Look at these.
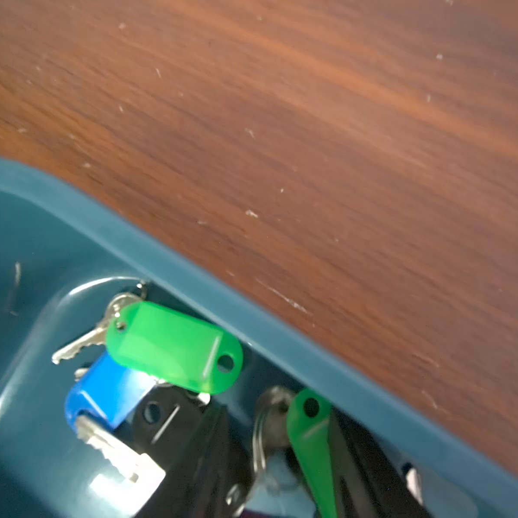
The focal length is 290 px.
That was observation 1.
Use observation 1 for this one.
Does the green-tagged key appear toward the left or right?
Left.
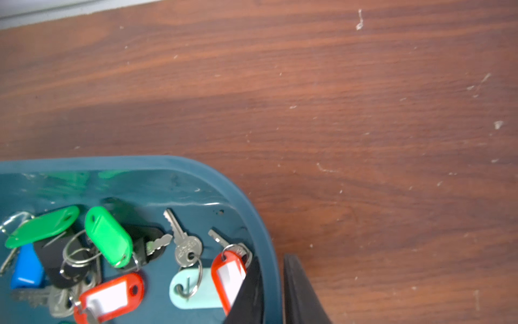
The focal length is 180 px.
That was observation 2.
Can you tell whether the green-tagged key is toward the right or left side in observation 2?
Left.
